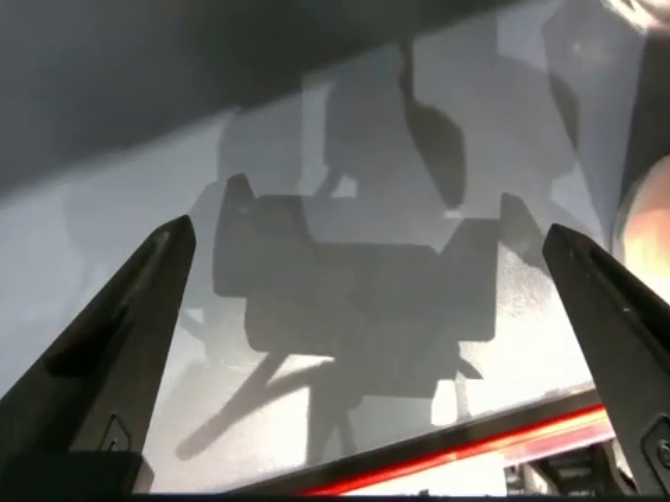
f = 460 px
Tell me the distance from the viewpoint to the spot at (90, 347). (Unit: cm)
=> It's roughly 8.3 cm from the lens.
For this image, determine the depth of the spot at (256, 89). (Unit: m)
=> 0.175 m.
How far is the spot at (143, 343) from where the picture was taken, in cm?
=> 9.5 cm from the camera.
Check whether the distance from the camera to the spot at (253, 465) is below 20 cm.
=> Yes
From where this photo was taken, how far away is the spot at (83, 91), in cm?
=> Estimated at 18.2 cm.
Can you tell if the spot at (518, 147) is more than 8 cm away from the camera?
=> Yes
